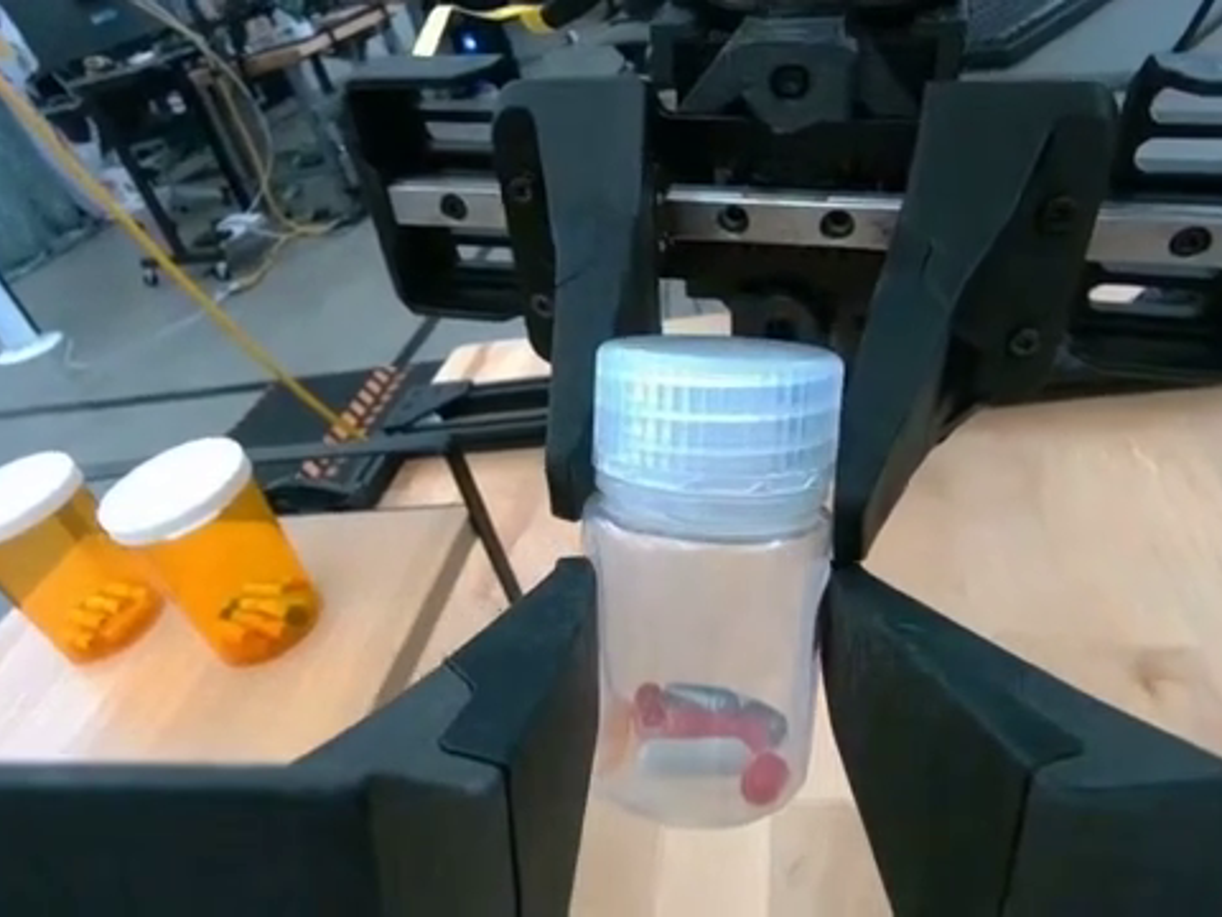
(1) What is the length of the slim orange bottle at (184, 510) at its widest or tallest, whichever is longer?
A: 0.049 meters
B: 0.075 meters
Solution: B: 0.075 meters
(2) How far is the slim orange bottle at (184, 510) from where the picture was taken?
A: 0.241 meters
B: 0.150 meters
Solution: A: 0.241 meters
